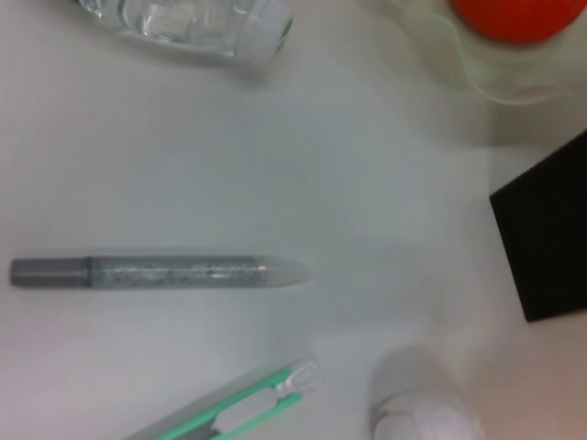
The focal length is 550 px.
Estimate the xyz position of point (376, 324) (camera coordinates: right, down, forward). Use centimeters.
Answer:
(3.8, 5.1, 27.4)

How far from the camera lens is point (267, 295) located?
10.53 inches

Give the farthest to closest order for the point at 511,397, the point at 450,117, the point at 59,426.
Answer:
1. the point at 450,117
2. the point at 511,397
3. the point at 59,426

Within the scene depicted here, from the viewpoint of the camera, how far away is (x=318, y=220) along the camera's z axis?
286mm

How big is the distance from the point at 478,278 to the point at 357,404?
3.69 inches

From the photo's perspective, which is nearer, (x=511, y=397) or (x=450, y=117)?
(x=511, y=397)

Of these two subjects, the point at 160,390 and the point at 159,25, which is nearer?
the point at 160,390

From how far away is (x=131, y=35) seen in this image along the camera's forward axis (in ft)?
0.982

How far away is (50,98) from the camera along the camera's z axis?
278mm

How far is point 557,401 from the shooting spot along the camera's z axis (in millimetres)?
281

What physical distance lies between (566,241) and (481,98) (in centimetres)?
11.3

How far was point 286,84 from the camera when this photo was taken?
30.9 cm

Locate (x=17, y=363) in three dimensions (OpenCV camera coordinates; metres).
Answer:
(-0.119, 0.060, 0.236)

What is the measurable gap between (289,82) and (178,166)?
80mm

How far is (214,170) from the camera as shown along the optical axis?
28.3 cm

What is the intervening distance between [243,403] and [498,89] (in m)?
0.233

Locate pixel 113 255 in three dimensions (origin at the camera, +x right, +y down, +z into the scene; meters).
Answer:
(-0.086, 0.016, 0.258)

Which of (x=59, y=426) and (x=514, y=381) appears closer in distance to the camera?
(x=59, y=426)

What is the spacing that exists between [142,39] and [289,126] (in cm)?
9.1

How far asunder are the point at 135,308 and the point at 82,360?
0.100ft

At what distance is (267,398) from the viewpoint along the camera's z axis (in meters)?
0.246

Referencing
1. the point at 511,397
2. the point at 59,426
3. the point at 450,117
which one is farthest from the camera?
the point at 450,117

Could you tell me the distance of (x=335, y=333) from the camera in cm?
26.8
